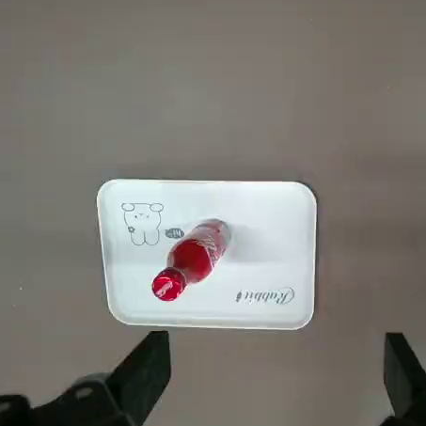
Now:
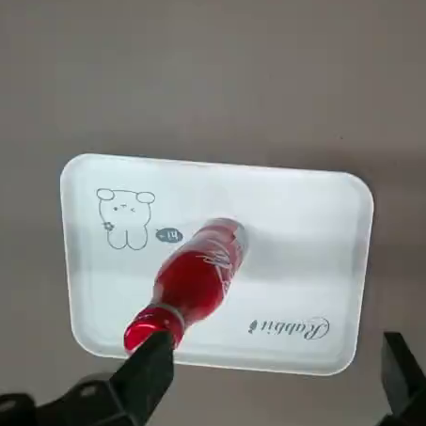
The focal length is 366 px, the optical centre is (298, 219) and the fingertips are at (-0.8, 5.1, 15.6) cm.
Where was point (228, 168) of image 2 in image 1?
[213, 184]
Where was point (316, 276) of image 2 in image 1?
[281, 257]
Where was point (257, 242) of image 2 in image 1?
[236, 234]
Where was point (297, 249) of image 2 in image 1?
[266, 238]
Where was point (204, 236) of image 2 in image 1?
[198, 231]
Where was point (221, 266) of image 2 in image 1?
[209, 248]
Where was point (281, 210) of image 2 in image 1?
[252, 210]
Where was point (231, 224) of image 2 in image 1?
[217, 222]
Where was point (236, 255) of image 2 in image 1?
[220, 241]
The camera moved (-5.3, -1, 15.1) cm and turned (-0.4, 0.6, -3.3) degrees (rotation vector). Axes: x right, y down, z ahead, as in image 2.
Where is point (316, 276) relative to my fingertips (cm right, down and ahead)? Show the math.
Same point in image 1: (281, 257)
Lens distortion: small
Without the rotation = (281, 257) rotated by (0.4, -0.6, 3.3) degrees = (275, 253)
Disparity in x = 275 − 316 = -41 px
Pixels from centre = 275 − 298 = -23 px
Depth = (focal length × move right − pixels from centre × move ahead) ÷ disparity = (366 × (-5.3) − (-23) × 15.1) ÷ (-41) = (-1939.8 − (-347.3)) ÷ (-41) = -1592.5 ÷ (-41) = 38.8 cm
Right of the camera = (x − centre x) × depth ÷ focal length = (316 − 298) × 38.8 ÷ 366 = 1.9 cm
Down from the camera = (y − centre y) × depth ÷ focal length = (276 − 219) × 38.8 ÷ 366 = 6.0 cm
Offset = (right, down, depth) − fingertips = (1.9, 6.0, 38.8) − (-0.8, 5.1, 15.6) = (2.7, 0.9, 23.2) cm
Between the fingers? no
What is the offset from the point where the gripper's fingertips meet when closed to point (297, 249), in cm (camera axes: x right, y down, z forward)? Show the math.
Same point in image 1: (266, 238)
Lens distortion: small
Without the rotation = (266, 238) rotated by (0.4, -0.6, 3.3) degrees = (261, 233)
Disparity in x = 261 − 297 = -36 px
Pixels from centre = 261 − 298 = -37 px
Depth = (focal length × move right − pixels from centre × move ahead) ÷ disparity = (366 × (-5.3) − (-37) × 15.1) ÷ (-36) = (-1939.8 − (-558.7)) ÷ (-36) = -1381.1 ÷ (-36) = 38.4 cm
Right of the camera = (x − centre x) × depth ÷ focal length = (297 − 298) × 38.4 ÷ 366 = -0.1 cm
Down from the camera = (y − centre y) × depth ÷ focal length = (249 − 219) × 38.4 ÷ 366 = 3.1 cm
Offset = (right, down, depth) − fingertips = (-0.1, 3.1, 38.4) − (-0.8, 5.1, 15.6) = (0.7, -2.0, 22.8) cm
Between the fingers? no
